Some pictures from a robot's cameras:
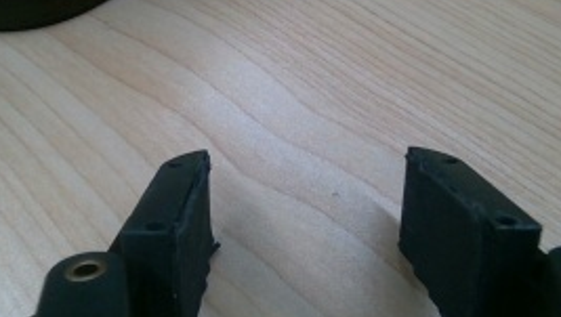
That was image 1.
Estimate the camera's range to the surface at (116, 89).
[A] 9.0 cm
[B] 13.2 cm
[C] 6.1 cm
[B]
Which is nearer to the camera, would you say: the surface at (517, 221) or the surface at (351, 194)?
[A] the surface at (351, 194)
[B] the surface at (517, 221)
[B]
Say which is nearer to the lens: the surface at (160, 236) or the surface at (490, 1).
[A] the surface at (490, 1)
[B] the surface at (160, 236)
[B]
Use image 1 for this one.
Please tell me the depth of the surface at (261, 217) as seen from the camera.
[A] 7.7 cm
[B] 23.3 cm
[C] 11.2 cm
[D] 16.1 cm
[C]
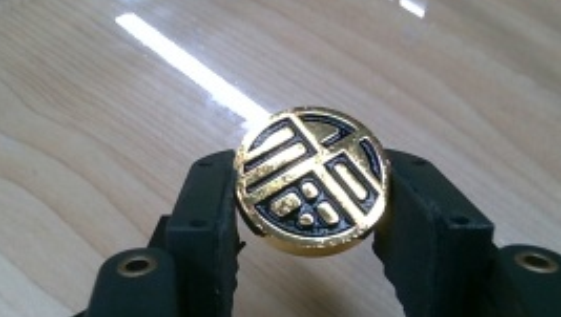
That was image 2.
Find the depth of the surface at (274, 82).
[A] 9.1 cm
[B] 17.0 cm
[B]
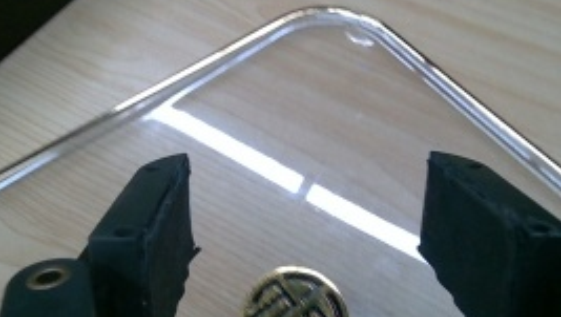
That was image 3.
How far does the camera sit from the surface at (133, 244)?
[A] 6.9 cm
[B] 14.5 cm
[A]
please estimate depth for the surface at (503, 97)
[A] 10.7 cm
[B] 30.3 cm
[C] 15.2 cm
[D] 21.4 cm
[D]
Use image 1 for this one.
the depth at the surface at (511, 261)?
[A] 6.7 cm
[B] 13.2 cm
[A]
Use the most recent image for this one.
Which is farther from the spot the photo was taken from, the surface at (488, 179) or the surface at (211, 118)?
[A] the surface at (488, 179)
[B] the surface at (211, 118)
[B]
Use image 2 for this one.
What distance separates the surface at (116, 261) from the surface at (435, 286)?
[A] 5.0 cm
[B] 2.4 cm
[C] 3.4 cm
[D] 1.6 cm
[A]
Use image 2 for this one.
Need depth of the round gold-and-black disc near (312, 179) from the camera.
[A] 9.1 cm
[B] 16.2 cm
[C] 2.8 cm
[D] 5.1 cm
[A]
